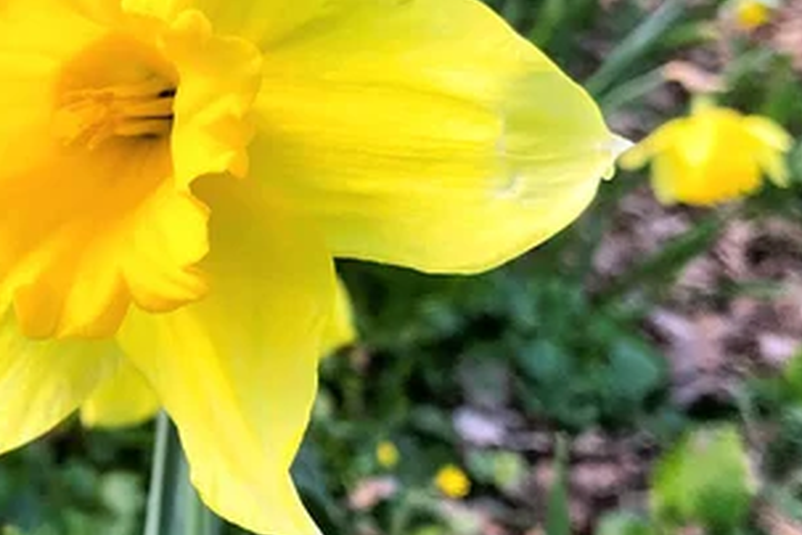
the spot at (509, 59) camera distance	0.19 m
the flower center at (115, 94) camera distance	0.21 m
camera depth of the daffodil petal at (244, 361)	0.19 m
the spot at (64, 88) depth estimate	0.21 m
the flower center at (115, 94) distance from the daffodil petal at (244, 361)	0.03 m
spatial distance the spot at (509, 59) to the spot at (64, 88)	0.05 m
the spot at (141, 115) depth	0.21 m
